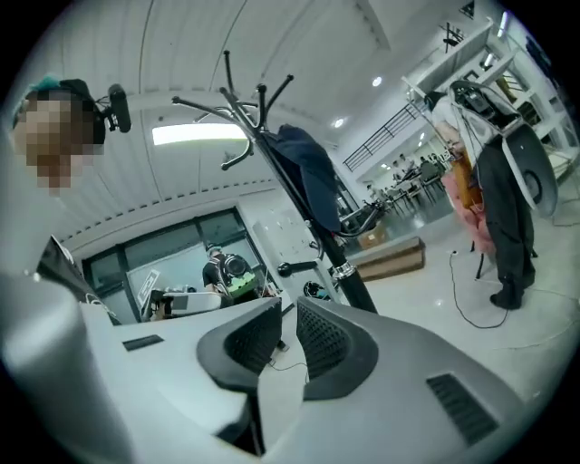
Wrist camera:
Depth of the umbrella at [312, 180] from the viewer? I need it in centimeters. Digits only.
22.4
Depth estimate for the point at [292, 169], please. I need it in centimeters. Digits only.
26.9
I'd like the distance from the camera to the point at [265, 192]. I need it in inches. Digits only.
133.0
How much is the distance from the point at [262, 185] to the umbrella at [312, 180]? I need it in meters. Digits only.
3.345
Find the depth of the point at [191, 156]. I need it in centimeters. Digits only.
157.3
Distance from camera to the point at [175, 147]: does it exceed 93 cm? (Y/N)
Y
